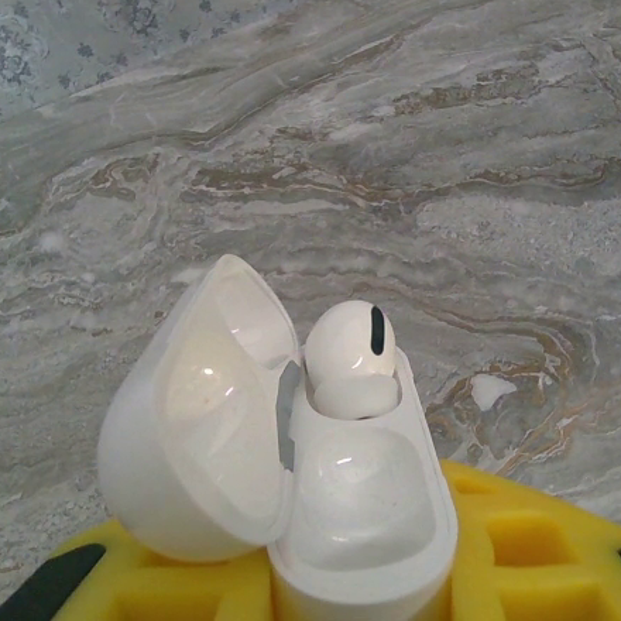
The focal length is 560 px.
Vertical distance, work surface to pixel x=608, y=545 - 181 millimetres
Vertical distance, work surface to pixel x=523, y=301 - 0 millimetres
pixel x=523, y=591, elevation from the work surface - 186 millimetres
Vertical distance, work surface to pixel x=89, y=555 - 185 millimetres
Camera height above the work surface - 253 millimetres
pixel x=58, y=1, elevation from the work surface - 59 millimetres
